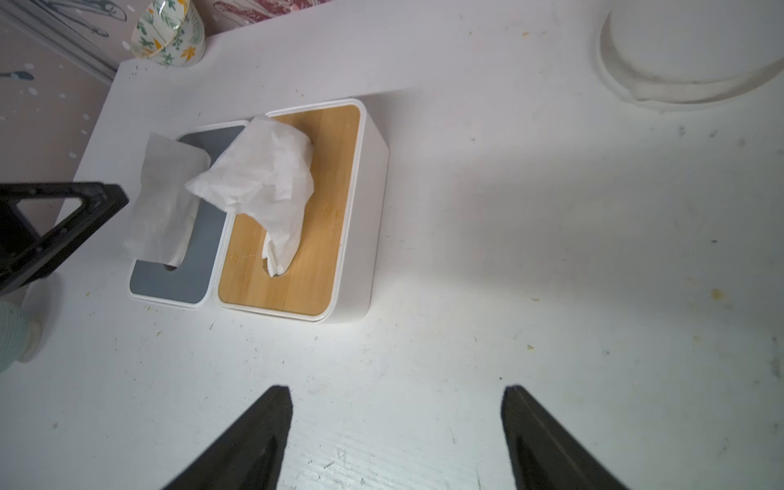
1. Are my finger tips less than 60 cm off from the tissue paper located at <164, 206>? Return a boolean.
True
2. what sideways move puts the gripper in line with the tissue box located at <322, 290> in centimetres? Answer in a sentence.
The left/right displacement of the tissue box relative to the tool tip is 5.2 cm left.
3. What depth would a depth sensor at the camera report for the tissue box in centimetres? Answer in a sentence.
The distance between the lens and the tissue box is 20.2 cm.
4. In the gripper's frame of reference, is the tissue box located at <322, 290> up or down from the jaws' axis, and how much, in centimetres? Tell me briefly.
It's 3.1 cm down.
